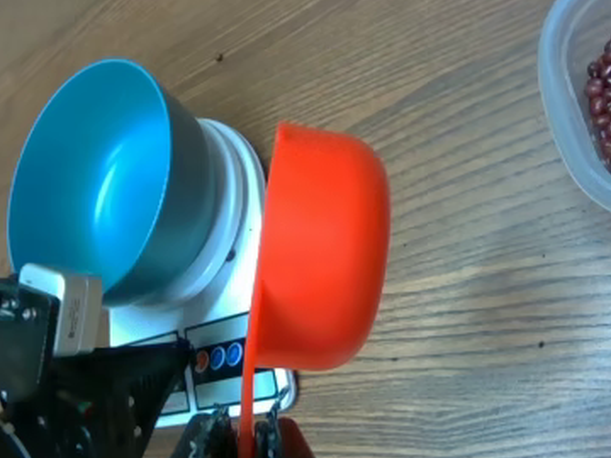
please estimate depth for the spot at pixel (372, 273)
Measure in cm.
~12.2 centimeters
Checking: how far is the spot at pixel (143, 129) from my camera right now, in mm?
~397 millimeters
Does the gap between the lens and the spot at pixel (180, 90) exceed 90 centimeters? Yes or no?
no
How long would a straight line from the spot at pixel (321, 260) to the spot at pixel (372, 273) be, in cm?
~1.2 centimeters
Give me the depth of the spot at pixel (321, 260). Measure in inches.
~4.6 inches
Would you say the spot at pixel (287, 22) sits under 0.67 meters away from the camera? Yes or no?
yes
